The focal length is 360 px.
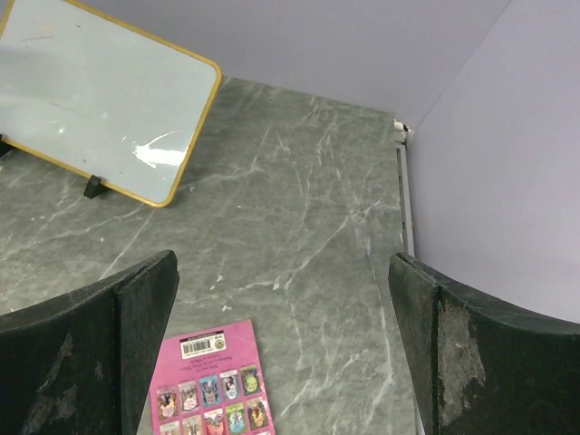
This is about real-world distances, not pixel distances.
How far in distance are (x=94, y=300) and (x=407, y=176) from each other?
25.01 inches

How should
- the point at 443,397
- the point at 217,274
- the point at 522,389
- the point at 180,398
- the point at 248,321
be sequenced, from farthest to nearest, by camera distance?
the point at 217,274, the point at 248,321, the point at 180,398, the point at 443,397, the point at 522,389

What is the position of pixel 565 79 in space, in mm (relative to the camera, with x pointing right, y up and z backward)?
(282, 142, -370)

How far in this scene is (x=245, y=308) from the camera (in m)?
0.469

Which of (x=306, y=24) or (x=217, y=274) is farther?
(x=306, y=24)

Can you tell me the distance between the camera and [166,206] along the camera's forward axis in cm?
48.8

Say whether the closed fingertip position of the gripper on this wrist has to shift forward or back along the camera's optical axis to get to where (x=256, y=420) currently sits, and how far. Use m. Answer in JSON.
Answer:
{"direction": "forward", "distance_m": 0.255}

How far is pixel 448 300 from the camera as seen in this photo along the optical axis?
9.6cm

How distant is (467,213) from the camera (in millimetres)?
496

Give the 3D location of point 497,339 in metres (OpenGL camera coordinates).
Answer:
(0.042, -0.026, -0.073)

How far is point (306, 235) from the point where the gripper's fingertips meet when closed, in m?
0.391

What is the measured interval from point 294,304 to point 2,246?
377 mm

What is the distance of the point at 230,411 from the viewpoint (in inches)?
15.89

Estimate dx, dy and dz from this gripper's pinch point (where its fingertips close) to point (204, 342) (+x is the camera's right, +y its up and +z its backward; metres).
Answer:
(-0.110, -0.138, -0.283)

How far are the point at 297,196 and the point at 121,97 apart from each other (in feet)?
0.935

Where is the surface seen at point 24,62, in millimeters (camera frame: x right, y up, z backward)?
(-367, 204, -474)

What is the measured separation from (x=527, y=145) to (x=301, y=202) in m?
0.310

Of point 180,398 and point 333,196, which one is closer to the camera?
point 180,398

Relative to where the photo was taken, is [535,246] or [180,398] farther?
[180,398]

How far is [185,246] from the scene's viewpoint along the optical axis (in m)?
0.492

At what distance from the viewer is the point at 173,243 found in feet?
1.609

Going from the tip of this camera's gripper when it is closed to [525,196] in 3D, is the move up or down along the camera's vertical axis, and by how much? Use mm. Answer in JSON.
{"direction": "up", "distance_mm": 38}

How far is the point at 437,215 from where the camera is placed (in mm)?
572

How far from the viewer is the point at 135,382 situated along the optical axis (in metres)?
0.107

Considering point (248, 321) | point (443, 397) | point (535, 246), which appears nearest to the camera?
point (443, 397)

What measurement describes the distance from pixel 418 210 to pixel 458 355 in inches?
22.64

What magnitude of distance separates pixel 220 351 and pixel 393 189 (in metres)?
0.382
